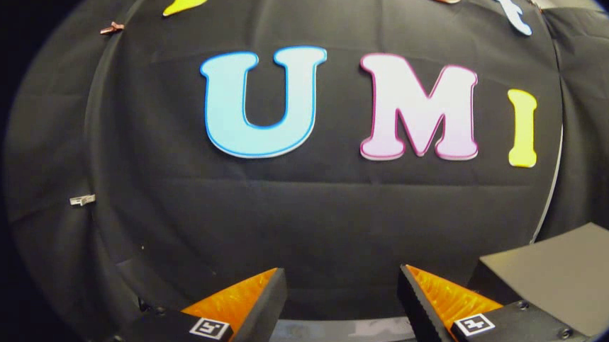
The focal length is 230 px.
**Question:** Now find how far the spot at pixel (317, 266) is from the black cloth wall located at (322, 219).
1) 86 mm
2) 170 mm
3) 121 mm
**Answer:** 2

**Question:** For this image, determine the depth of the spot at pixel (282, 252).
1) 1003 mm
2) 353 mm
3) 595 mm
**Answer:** 3

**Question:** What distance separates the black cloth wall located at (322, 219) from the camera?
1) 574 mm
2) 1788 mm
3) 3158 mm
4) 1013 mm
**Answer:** 1

